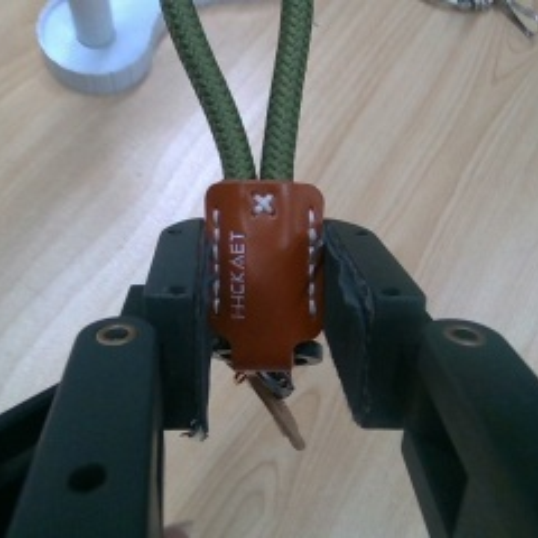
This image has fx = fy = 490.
Input: How long does the brown tag measure from end to end? No need to be exact.
Output: approx. 4 centimeters
Input: Find the true width of the brown tag. No need to be exact.
Output: approx. 2 centimeters
